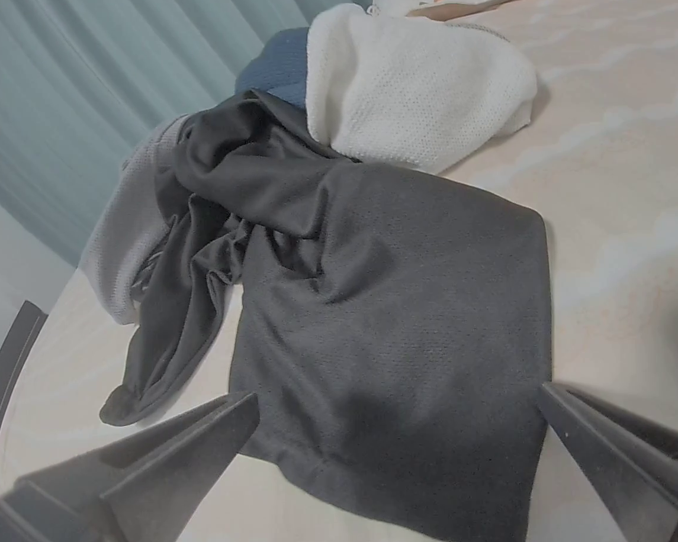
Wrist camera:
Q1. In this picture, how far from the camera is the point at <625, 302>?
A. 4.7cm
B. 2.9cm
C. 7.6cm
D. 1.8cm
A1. C. 7.6cm

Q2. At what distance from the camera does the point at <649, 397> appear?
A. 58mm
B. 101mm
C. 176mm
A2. A. 58mm

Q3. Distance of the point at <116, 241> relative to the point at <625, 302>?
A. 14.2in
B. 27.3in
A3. A. 14.2in

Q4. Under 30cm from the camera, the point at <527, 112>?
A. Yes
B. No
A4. A. Yes

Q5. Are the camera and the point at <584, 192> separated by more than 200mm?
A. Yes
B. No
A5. B. No

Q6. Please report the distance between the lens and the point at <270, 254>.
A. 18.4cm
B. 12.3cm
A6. A. 18.4cm

